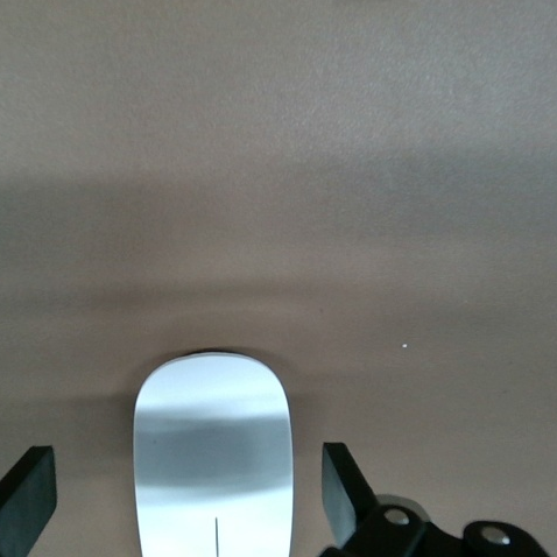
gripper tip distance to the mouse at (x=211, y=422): 14 millimeters
